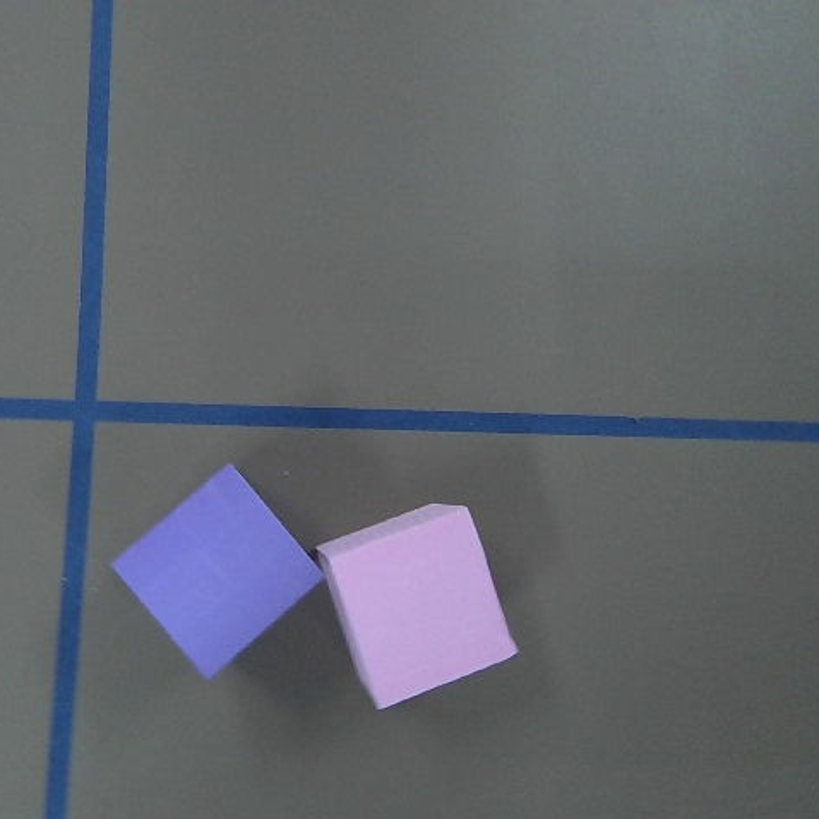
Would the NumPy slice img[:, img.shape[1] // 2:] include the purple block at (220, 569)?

No.

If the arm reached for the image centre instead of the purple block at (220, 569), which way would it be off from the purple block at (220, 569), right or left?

Right.

